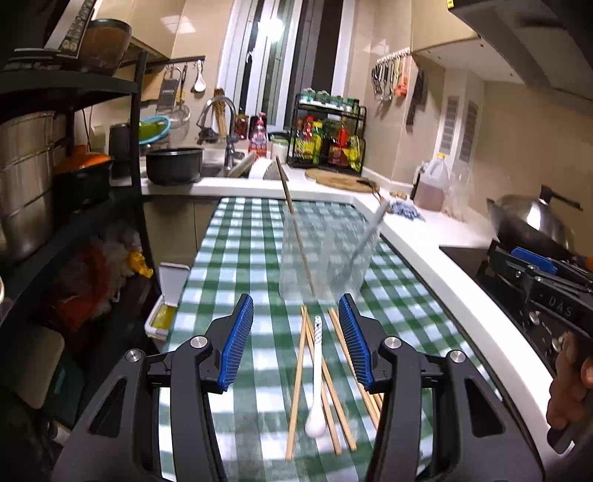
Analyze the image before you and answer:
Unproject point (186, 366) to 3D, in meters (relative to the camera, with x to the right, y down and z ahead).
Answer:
(-0.036, 0.041, 0.060)

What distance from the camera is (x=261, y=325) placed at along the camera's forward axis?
31.8 centimetres

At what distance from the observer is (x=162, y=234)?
797mm

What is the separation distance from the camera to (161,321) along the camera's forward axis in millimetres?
775

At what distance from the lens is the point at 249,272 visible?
1.410ft

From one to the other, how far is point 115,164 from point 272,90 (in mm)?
989

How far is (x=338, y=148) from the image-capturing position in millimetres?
1149

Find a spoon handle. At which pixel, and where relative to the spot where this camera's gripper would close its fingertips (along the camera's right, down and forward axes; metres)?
(367,237), offset (0.107, -0.040, 0.206)

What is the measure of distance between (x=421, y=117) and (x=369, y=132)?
34.7 centimetres

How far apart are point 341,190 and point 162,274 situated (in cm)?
83.0

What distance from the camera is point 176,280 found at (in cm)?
86.1

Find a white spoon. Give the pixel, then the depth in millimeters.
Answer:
[317, 386], 232 millimeters

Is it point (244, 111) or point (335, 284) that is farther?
point (244, 111)

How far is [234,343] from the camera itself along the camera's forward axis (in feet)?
0.268

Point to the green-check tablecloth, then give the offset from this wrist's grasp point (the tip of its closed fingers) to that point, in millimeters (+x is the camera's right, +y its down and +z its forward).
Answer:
(241,260), offset (-115, 5, 333)

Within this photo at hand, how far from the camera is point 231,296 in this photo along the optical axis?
1.189 ft

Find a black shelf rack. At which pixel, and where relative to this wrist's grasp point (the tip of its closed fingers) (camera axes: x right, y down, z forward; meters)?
[135,142], offset (-0.550, -0.370, 0.447)

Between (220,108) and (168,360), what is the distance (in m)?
1.376

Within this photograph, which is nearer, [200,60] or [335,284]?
[335,284]

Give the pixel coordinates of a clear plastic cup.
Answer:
(322,256)

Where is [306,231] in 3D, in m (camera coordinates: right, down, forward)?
(0.013, -0.014, 0.318)

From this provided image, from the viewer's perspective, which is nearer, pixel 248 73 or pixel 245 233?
pixel 245 233
